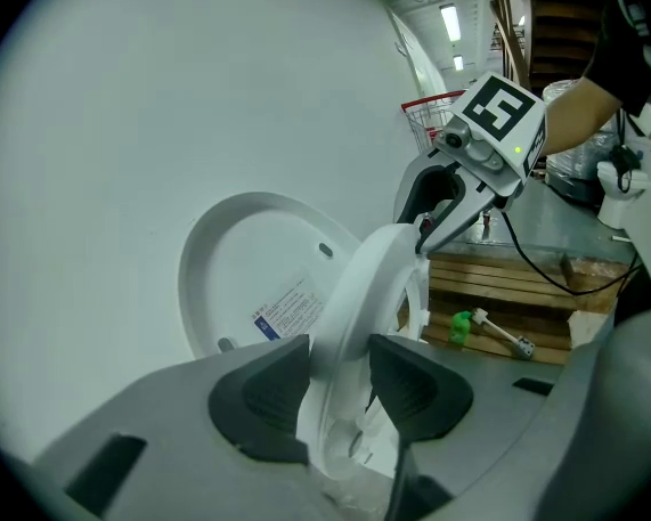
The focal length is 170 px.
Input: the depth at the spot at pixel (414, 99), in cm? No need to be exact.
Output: 94 centimetres
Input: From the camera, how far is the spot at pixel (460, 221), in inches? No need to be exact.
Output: 5 inches
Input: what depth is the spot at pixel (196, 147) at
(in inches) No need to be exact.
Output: 9 inches
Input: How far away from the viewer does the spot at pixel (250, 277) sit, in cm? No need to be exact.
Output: 28 centimetres
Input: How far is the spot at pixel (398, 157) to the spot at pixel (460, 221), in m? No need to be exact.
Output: 0.82 metres
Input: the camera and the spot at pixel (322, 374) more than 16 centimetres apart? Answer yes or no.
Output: no
